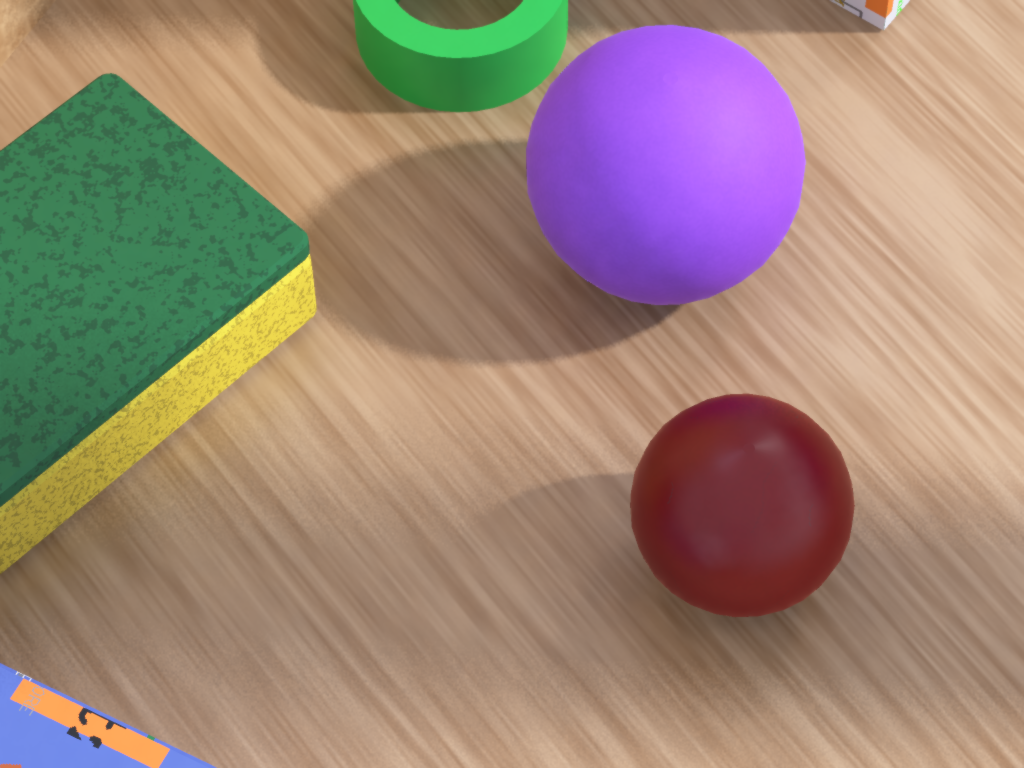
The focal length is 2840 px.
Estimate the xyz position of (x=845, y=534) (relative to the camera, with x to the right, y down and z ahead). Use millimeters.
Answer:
(63, 28, 536)

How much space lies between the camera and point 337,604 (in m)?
0.558

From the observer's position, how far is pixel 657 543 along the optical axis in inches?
20.98

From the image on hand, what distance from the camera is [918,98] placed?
62.3cm

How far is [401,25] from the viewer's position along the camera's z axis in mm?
610

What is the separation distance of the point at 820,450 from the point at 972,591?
0.051 meters

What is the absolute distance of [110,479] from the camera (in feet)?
1.868

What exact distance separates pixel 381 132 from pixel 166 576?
0.116m

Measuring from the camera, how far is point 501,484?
0.572 m

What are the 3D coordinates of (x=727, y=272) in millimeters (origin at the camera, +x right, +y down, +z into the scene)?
(43, -22, 566)

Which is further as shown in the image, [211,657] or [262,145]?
[262,145]

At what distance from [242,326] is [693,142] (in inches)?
3.86

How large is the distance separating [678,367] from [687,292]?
0.92 inches

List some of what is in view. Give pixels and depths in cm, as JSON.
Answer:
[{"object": "ball", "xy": [742, 505], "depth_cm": 52.3}]

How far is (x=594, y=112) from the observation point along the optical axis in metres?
0.556

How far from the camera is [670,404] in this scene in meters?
0.582

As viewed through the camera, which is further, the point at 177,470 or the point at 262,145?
the point at 262,145

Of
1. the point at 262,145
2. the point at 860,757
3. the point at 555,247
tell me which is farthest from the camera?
the point at 262,145
